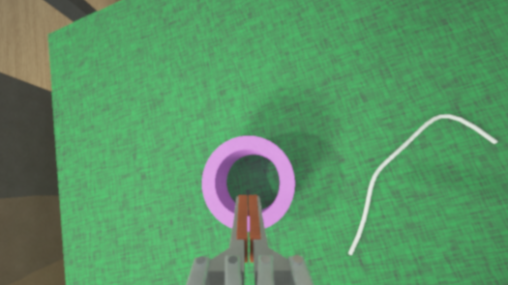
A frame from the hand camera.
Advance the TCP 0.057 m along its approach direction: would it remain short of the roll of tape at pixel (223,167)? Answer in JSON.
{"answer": true}
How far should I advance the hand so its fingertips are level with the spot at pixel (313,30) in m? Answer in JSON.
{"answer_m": 0.211}
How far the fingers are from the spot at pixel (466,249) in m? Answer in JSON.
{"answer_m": 0.257}
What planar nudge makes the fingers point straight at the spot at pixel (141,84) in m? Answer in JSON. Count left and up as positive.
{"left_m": 0.174, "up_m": 0.071}
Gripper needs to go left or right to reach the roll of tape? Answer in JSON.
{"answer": "left"}
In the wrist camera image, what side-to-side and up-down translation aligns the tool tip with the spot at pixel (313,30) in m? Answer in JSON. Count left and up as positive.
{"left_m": -0.094, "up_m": 0.147}
